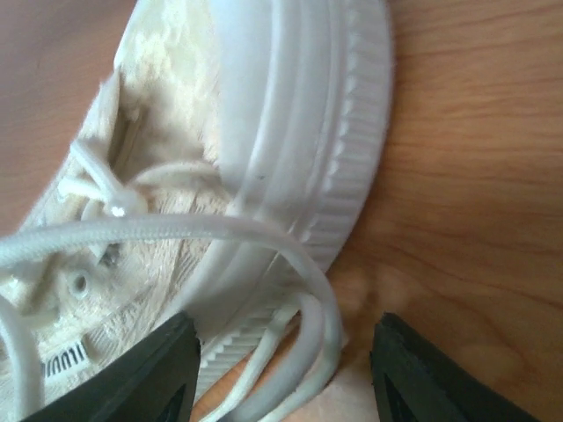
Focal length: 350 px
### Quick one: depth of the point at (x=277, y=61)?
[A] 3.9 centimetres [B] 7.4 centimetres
B

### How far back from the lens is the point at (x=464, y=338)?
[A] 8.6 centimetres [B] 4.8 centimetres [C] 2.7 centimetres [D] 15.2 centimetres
A

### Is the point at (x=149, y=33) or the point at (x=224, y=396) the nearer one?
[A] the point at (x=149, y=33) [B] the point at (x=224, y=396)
A

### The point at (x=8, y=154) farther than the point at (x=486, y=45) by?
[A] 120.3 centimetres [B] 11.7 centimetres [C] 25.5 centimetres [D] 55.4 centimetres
C

